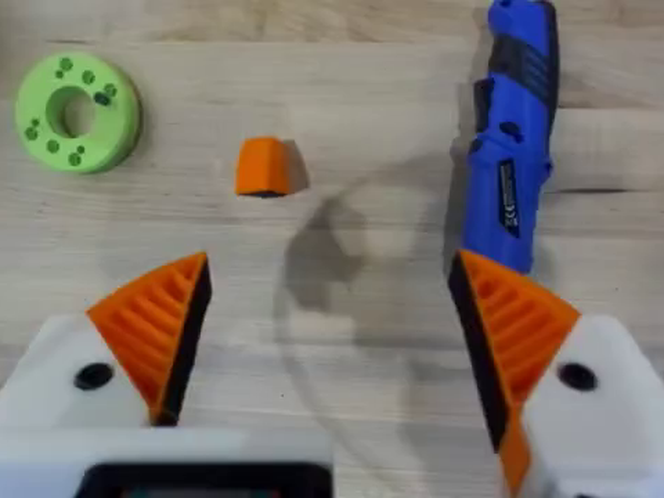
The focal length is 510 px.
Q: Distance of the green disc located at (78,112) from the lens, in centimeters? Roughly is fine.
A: About 38 centimeters
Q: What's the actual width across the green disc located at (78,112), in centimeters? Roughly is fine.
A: About 9 centimeters
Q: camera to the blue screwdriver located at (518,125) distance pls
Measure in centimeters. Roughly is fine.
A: About 33 centimeters
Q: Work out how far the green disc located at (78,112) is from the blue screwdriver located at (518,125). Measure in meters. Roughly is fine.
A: About 0.32 meters
